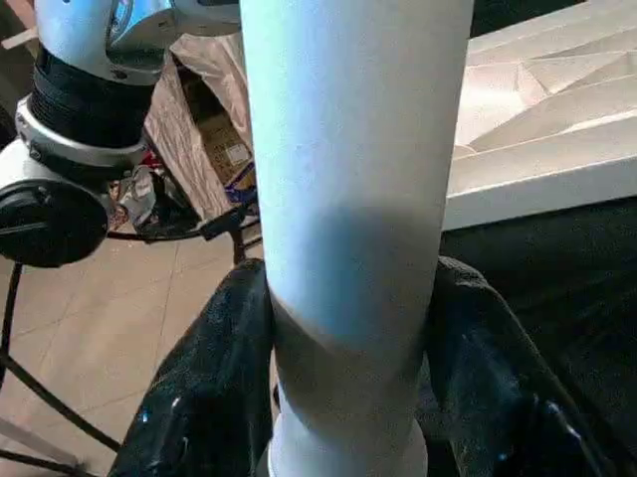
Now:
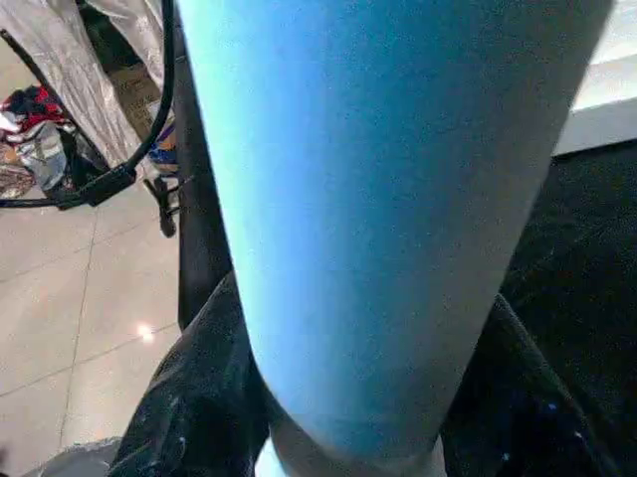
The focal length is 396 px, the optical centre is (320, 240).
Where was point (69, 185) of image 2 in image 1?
[155, 221]
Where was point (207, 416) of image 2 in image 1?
on the gripper
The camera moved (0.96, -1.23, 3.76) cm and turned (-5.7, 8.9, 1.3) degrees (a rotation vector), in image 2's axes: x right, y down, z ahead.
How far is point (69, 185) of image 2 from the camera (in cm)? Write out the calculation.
In image 1: (155, 221)
Lens distortion: small
Corrected for the turn = (155, 221) rotated by (5.7, -8.9, -1.3) degrees = (74, 183)
Disparity in x = 74 - 69 = 5 px, too small to triangulate
Depth ≈ 156.6 cm
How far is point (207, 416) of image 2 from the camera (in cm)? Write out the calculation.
In image 1: it moves with the camera, so can't triangulate
Depth ≈ 5.9 cm
